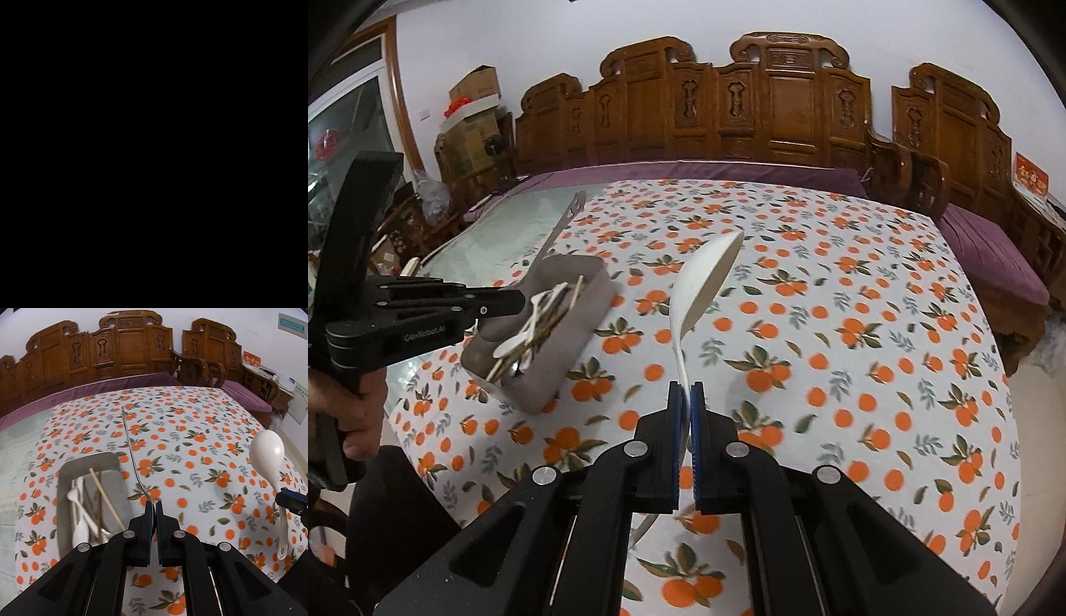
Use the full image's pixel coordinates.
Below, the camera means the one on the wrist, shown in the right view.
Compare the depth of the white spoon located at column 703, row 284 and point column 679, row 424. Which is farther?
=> The white spoon located at column 703, row 284.
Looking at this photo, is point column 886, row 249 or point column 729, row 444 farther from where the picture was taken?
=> Point column 886, row 249.
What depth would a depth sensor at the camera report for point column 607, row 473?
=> ~6.8 cm.
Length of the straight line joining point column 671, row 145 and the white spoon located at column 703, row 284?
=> ~136.9 cm.
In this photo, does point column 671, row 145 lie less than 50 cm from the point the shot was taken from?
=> No.
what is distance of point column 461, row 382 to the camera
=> ~30.8 cm.
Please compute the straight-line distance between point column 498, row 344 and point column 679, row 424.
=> ~33.4 cm.
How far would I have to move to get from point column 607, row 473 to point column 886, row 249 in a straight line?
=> ~52.3 cm.
